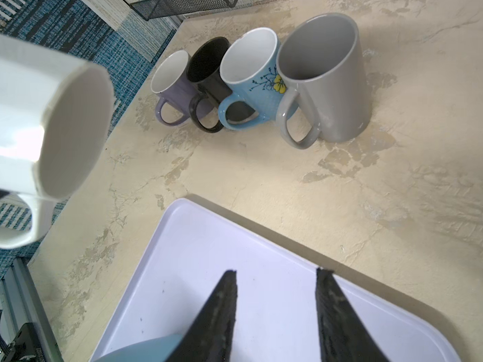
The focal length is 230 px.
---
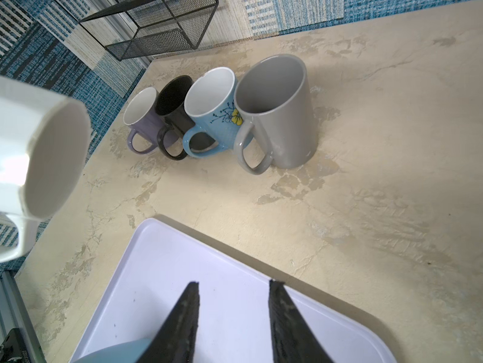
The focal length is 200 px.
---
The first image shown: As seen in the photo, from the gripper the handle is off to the left.
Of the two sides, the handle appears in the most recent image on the left.
